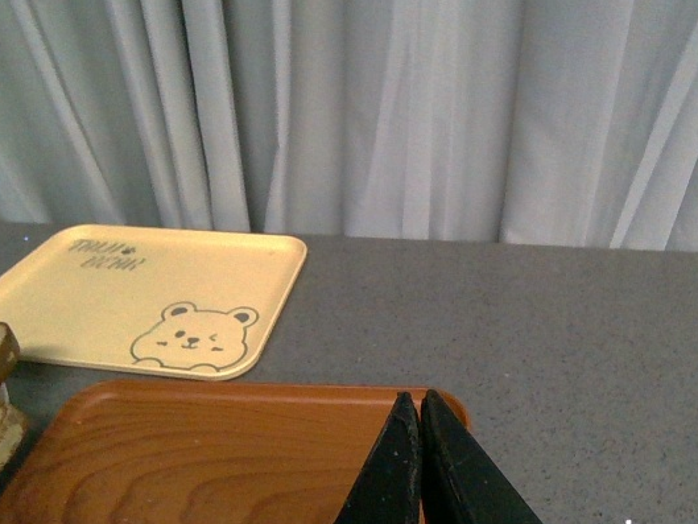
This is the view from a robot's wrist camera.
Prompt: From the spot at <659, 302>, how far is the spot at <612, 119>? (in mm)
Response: 186 mm

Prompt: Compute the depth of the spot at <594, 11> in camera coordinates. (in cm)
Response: 44.1 cm

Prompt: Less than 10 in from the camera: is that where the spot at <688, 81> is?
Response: no

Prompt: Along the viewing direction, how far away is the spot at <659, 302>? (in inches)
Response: 19.8 in

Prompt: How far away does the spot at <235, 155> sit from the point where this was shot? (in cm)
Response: 60.2 cm

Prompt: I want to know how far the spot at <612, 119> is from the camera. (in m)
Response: 0.496 m

